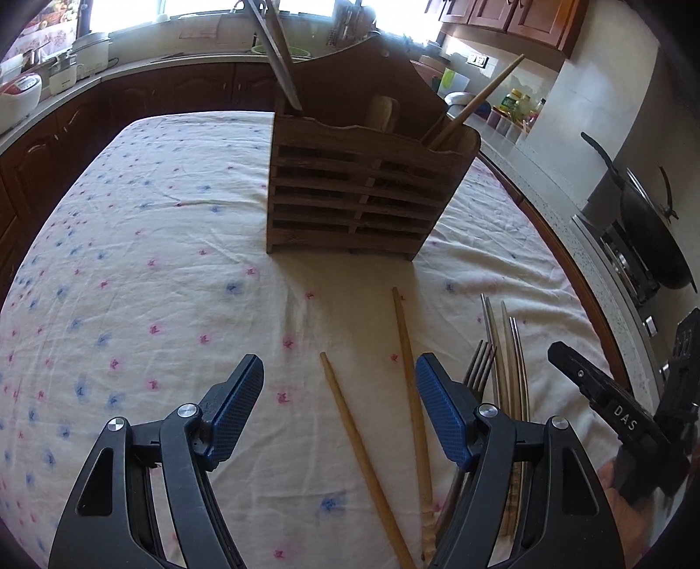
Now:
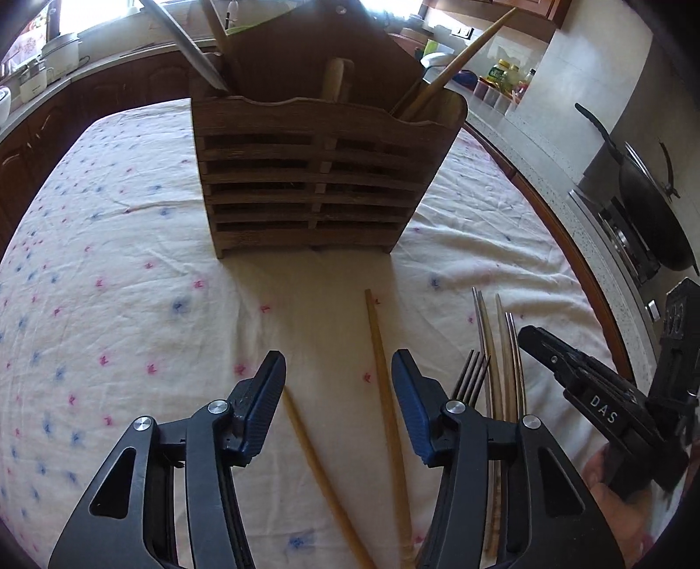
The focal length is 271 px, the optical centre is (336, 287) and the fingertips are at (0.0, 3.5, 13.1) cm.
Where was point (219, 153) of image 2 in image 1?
[288, 161]
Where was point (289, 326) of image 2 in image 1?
[330, 311]
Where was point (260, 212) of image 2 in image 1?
[312, 215]
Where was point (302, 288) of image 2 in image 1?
[340, 282]
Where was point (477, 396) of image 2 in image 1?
[485, 383]
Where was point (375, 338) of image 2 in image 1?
[401, 326]
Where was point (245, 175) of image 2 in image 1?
[306, 182]
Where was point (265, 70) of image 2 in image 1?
[322, 97]
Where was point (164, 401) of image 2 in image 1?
[215, 367]
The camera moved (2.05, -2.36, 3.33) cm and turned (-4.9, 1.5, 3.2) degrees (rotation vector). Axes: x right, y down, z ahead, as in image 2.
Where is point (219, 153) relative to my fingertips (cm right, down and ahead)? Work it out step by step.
Same point in image 1: (288, 161)
Lens distortion: too large to triangulate
Depth ≈ 11.7 cm
Right of the camera ≈ -6.0 cm
Down from the camera ≈ -6.8 cm
From the fingertips = (right, down, depth) - fingertips = (-6.0, -6.8, 11.7) - (0.0, 3.5, 13.1) = (-6.0, -10.3, -1.4) cm
Between the fingers? no
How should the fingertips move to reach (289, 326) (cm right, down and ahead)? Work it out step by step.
Same point in image 1: (330, 311)
Lens distortion: small
Corrected for the turn = (330, 311) rotated by (4.9, -1.5, -3.2) degrees = (324, 288)
Parallax in y = 288 - 326 = -38 px
Pixels from centre = 288 - 287 = 1 px
Depth = (focal length · move down - pixels from centre · move ahead) / parallax = (271 · (-2.36) - 1 · 3.33) / (-38) = (-639.56 - 3.33) / (-38) = -642.89 / (-38) = 16.9 cm
Right of the camera = (x - centre x) · depth / focal length = (289 - 336) · 16.9 / 271 = -2.9 cm
Down from the camera = (y - centre y) · depth / focal length = (326 - 287) · 16.9 / 271 = 2.4 cm
From the fingertips = (right, down, depth) - fingertips = (-2.9, 2.4, 16.9) - (0.0, 3.5, 13.1) = (-2.9, -1.1, 3.8) cm
Between the fingers? no
